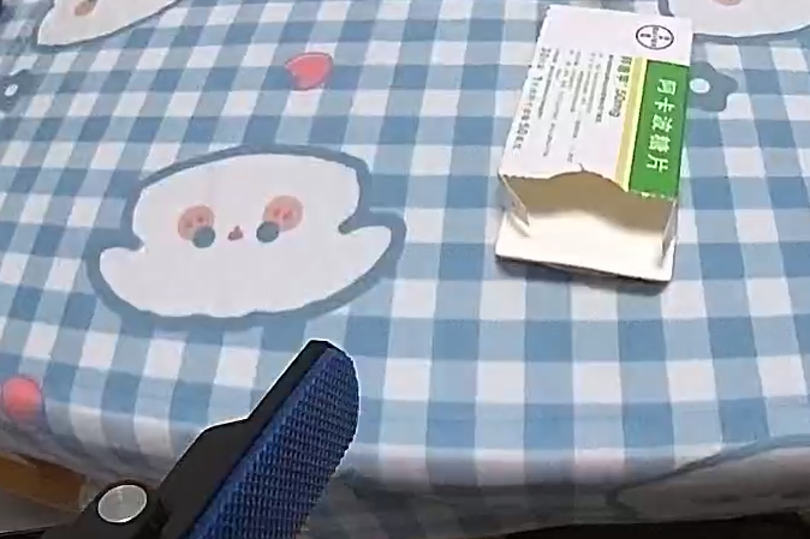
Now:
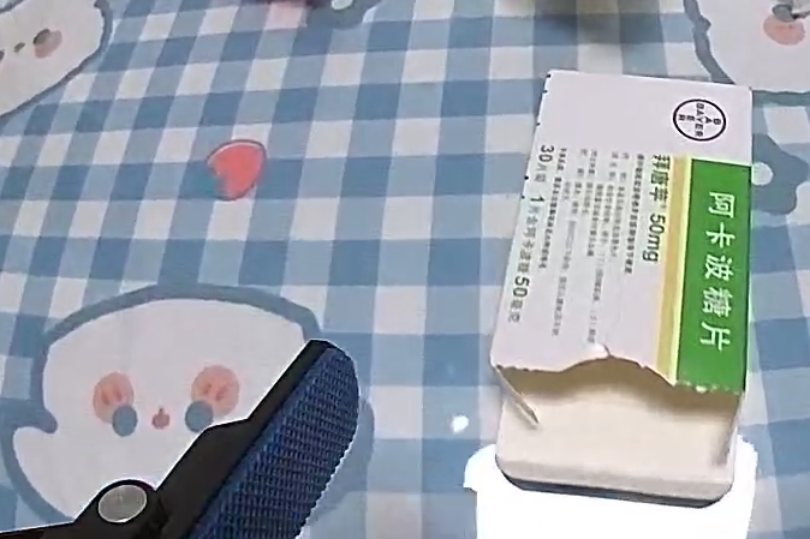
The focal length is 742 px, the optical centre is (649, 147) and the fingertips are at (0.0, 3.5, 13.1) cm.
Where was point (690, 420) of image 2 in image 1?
[638, 235]
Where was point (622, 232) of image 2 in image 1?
[595, 99]
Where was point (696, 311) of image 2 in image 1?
[644, 148]
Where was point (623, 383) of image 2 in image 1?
[591, 208]
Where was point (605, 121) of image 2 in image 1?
[587, 34]
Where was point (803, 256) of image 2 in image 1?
[729, 139]
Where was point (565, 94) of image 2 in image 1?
[559, 18]
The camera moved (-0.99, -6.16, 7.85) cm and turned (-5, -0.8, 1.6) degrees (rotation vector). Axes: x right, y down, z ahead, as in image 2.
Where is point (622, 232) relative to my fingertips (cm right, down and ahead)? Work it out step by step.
Same point in image 1: (595, 99)
Lens distortion: small
Without the rotation = (595, 99) rotated by (5, 0.8, -1.6) degrees = (603, 35)
Parallax in y = 35 − 232 = -197 px
Pixels from centre = 35 − 147 = -112 px
Depth = (focal length × move down − pixels from centre × move ahead) / parallax = (742 × (-6.16) − (-112) × 7.85) / (-197) = (-4570.72 − (-879.2)) / (-197) = -3691.52 / (-197) = 18.7 cm
Right of the camera = (x − centre x) × depth / focal length = (622 − 649) × 18.7 / 742 = -0.7 cm
Down from the camera = (y − centre y) × depth / focal length = (232 − 147) × 18.7 / 742 = 2.1 cm
From the fingertips = (right, down, depth) − fingertips = (-0.7, 2.1, 18.7) − (0.0, 3.5, 13.1) = (-0.7, -1.4, 5.6) cm
Is that point where the fingertips would close? no
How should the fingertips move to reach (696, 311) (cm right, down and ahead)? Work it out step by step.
Same point in image 1: (644, 148)
Lens distortion: small
Without the rotation = (644, 148) rotated by (5, 0.8, -1.6) degrees = (653, 83)
Parallax in y = 83 − 311 = -228 px
Pixels from centre = 83 − 147 = -64 px
Depth = (focal length × move down − pixels from centre × move ahead) / parallax = (742 × (-6.16) − (-64) × 7.85) / (-228) = (-4570.72 − (-502.4)) / (-228) = -4068.32 / (-228) = 17.8 cm
Right of the camera = (x − centre x) × depth / focal length = (696 − 649) × 17.8 / 742 = 1.1 cm
Down from the camera = (y − centre y) × depth / focal length = (311 − 147) × 17.8 / 742 = 3.9 cm
From the fingertips = (right, down, depth) − fingertips = (1.1, 3.9, 17.8) − (0.0, 3.5, 13.1) = (1.1, 0.4, 4.7) cm
Is that point where the fingertips would close? no
